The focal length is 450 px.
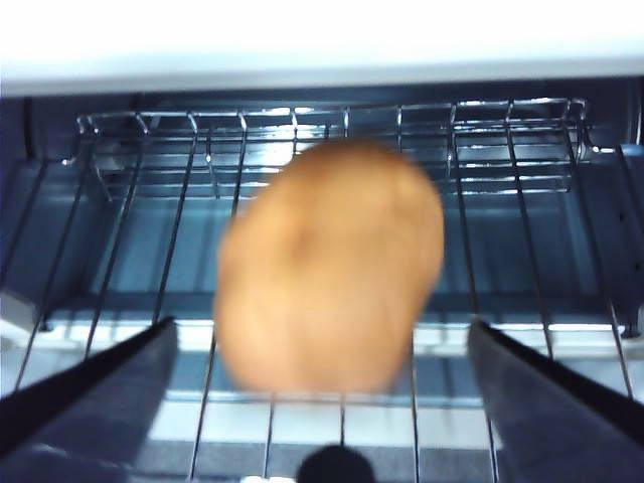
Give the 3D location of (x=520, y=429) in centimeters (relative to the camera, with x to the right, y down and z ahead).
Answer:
(4.1, 4.0, 9.7)

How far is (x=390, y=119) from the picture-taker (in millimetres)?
258

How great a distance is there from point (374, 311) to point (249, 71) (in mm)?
62

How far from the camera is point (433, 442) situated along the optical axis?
211 millimetres

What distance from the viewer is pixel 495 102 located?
244 millimetres

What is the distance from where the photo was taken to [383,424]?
0.22 meters

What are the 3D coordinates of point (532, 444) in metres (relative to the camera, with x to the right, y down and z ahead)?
(0.041, 0.042, 0.093)

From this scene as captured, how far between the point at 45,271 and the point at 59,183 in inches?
1.71

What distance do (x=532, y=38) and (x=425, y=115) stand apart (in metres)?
0.18

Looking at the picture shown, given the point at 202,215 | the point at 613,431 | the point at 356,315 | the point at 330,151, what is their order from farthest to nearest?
1. the point at 202,215
2. the point at 330,151
3. the point at 356,315
4. the point at 613,431

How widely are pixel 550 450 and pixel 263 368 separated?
0.07 metres

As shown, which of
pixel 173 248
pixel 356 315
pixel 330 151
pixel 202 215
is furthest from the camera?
pixel 202 215

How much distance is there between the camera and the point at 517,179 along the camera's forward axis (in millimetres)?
247

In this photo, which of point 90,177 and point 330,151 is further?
point 90,177

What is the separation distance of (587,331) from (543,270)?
43 millimetres

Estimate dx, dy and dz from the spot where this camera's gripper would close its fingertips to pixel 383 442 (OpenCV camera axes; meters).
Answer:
(0.024, 0.065, 0.090)

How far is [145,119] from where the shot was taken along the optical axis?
25.6 centimetres

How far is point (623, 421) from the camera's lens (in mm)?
72

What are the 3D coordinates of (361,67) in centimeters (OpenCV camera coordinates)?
(0.6, -3.1, 8.2)

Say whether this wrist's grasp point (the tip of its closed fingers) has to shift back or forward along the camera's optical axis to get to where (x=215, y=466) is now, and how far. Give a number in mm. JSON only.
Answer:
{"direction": "forward", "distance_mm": 90}

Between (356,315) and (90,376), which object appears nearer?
(90,376)

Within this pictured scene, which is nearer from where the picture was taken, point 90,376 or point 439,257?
point 90,376

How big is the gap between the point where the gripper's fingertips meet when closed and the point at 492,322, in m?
0.10

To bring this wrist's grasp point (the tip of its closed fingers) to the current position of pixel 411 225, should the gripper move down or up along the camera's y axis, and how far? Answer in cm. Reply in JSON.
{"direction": "up", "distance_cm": 3.3}

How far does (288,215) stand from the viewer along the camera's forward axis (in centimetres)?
12.2

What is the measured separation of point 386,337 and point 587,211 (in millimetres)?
155

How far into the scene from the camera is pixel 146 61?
0.269 ft
